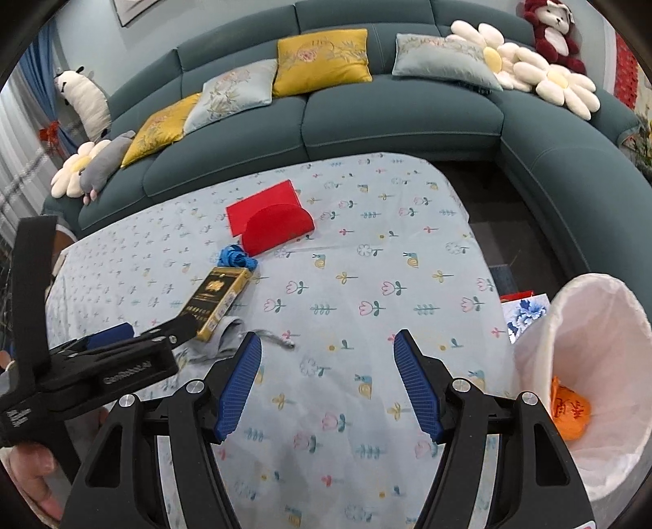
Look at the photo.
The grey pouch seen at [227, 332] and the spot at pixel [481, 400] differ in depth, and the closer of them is the spot at pixel [481, 400].
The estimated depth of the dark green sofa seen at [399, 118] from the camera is 64 cm.
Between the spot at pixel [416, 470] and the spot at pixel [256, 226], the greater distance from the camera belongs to the spot at pixel [256, 226].
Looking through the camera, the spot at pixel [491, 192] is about 87 cm away.
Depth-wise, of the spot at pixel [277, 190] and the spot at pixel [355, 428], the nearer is the spot at pixel [355, 428].
